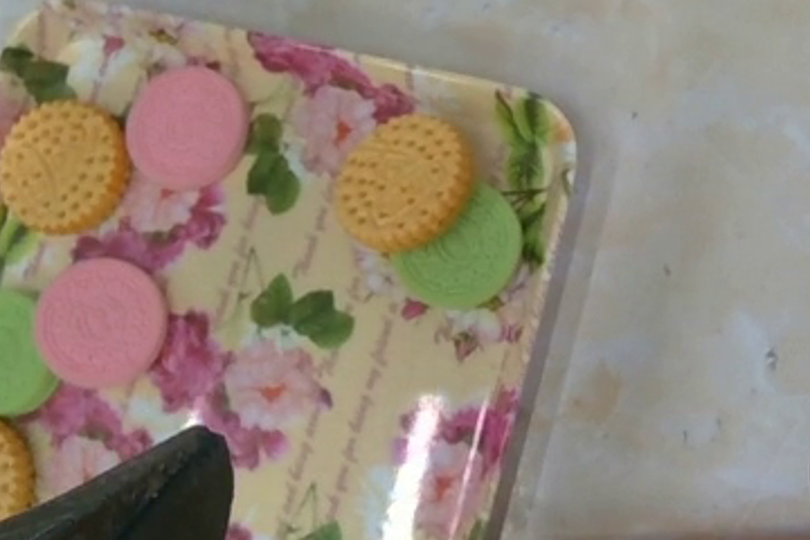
With respect to the tray at <352, 383>, what is the relative position of the orange cookie at <403, 183> along the camera's left/right, up/down and forward/back axes?
Answer: Right 0.8 inches, up 2.6 inches and back 0.5 inches.
Given the location of the pink cookie at <185, 136>, what camera-frame translation (left/right, up/down, forward/back) would bring the orange cookie at <403, 183> to it?
Answer: Left 3.2 inches, up 0.8 inches and forward 1.1 inches.
Looking at this image, is the orange cookie at <403, 183> narrow enough for a gripper whose fingers open to 3 inches?
Answer: Yes.
